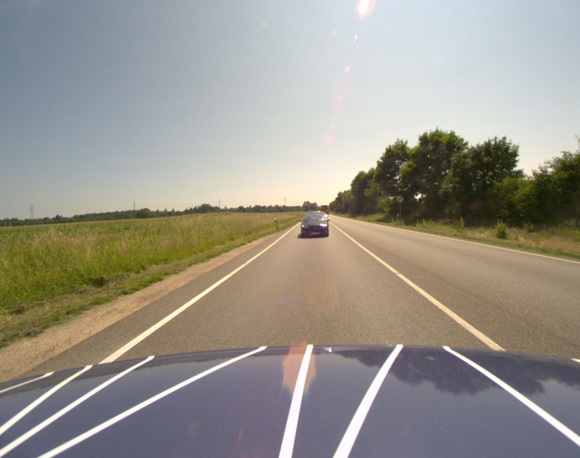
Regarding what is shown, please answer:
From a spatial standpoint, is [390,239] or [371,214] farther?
[371,214]

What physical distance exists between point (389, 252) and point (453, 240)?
489cm

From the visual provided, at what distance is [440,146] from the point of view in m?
26.4

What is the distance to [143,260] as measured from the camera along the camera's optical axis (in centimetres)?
877

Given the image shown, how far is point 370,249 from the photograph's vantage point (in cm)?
1072

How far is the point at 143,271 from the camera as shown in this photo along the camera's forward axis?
8696 mm

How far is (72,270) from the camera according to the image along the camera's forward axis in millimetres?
7123

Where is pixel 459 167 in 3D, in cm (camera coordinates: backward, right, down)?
(-2051, 1405, -506)

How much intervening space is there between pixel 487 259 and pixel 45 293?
37.2 feet

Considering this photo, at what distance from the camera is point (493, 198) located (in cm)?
1728

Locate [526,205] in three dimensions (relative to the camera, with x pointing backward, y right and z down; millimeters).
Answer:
(-14048, 13564, -1307)

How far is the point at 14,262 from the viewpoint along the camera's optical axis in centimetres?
697

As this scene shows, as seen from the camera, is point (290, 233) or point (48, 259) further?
point (290, 233)

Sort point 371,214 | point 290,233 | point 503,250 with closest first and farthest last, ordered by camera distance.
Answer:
point 503,250
point 290,233
point 371,214

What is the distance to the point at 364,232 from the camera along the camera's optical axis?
18115 mm

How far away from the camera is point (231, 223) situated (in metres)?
24.3

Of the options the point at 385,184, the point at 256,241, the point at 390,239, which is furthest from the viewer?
the point at 385,184

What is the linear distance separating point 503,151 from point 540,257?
49.4 ft

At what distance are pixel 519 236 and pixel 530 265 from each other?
24.9 ft

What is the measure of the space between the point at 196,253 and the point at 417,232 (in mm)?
13627

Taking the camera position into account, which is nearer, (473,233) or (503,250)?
(503,250)

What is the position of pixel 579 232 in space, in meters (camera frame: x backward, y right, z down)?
(-10.89, 13.06, 0.18)

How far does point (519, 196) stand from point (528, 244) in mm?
6103
